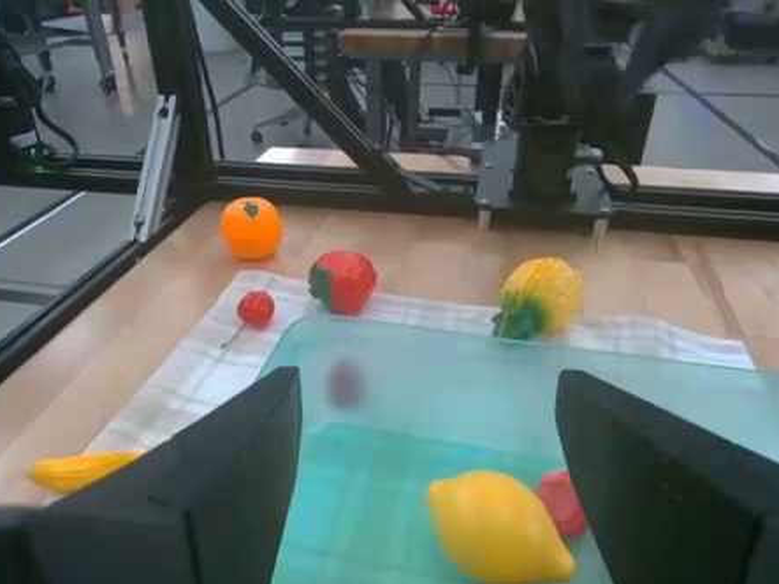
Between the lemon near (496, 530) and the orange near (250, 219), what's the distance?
About 331 millimeters, straight-line.
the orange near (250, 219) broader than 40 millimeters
yes
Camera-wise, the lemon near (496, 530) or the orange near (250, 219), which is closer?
That's the lemon.
